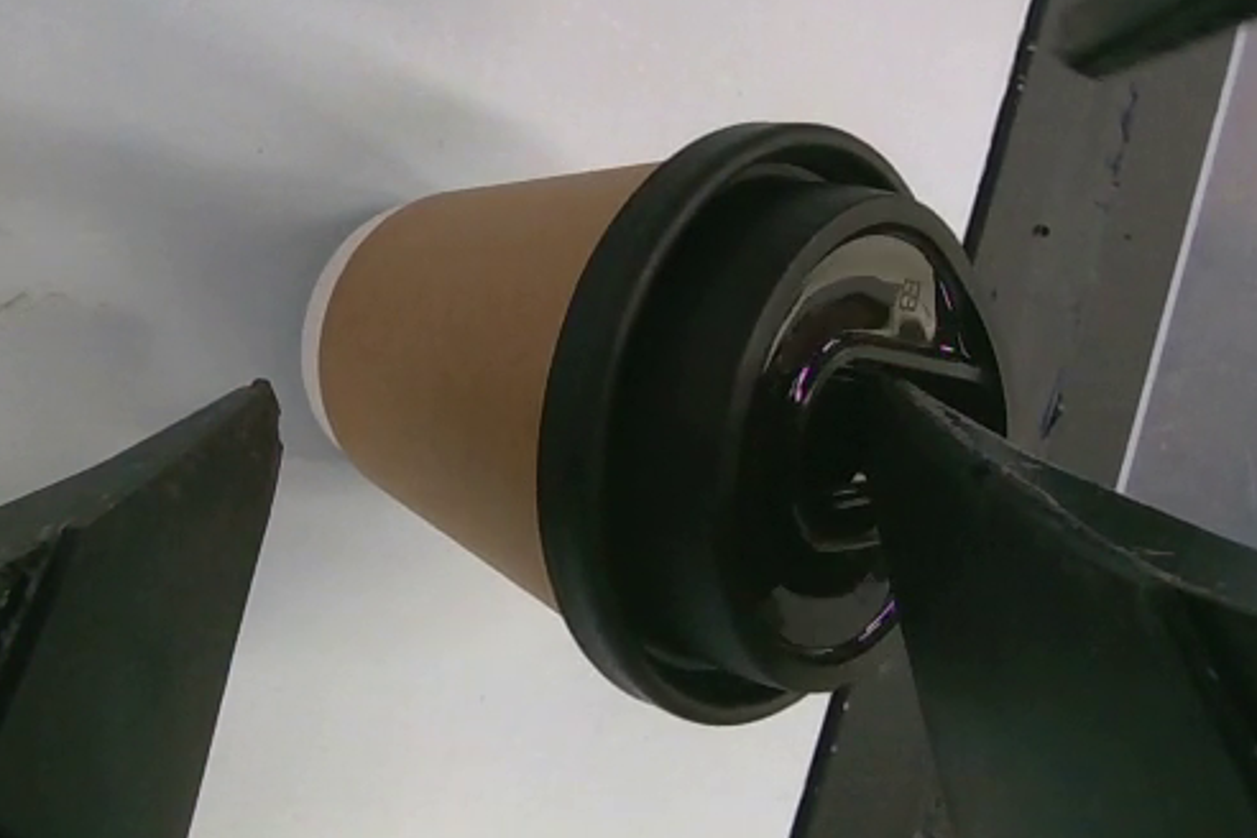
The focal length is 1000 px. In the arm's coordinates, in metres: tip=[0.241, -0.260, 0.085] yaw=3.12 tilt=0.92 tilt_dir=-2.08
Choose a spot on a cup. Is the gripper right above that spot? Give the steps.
Cup: at (604, 374)
Where the gripper would land: (563, 412)
Error right in the picture: about -0.009 m, after correcting for the viewing angle (in raw pixels, the point is right of the landing spot)
Error up in the picture: about 0.011 m
Picture right, in the arm's axes = (cos(yaw), sin(yaw)) = (cos(3.12), sin(3.12)) = (-1.000, 0.022)
Picture up, in the arm's axes = (-sin(yaw), cos(yaw)) = (-0.022, -1.000)
Move = error right * picture right + error up * picture up = -0.009 * (-1.000, 0.022) + 0.011 * (-0.022, -1.000) = (0.009, -0.011) m
New position = tip + move = (0.241, -0.260) + (0.009, -0.011) = (0.250, -0.271) m
Length of the move = sqrt(0.009^2 + (-0.011)^2) = 0.014 m
Lined up (within 0.02 m)? 0.014 < 0.02, so yes
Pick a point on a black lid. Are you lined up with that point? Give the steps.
Black lid: at (775, 266)
Where the gripper would land: (563, 412)
Error right in the picture: about 0.011 m
Error up in the picture: about 0.023 m
Picture right, in the arm's axes = (cos(yaw), sin(yaw)) = (cos(3.12), sin(3.12)) = (-1.000, 0.022)
Picture up, in the arm's axes = (-sin(yaw), cos(yaw)) = (-0.022, -1.000)
Move = error right * picture right + error up * picture up = 0.011 * (-1.000, 0.022) + 0.023 * (-0.022, -1.000) = (-0.012, -0.023) m
New position = tip + move = (0.241, -0.260) + (-0.012, -0.023) = (0.229, -0.283) m
Length of the move = sqrt((-0.012)^2 + (-0.023)^2) = 0.026 m
Lined up (within 0.02 m)? 0.026 >= 0.02, so no
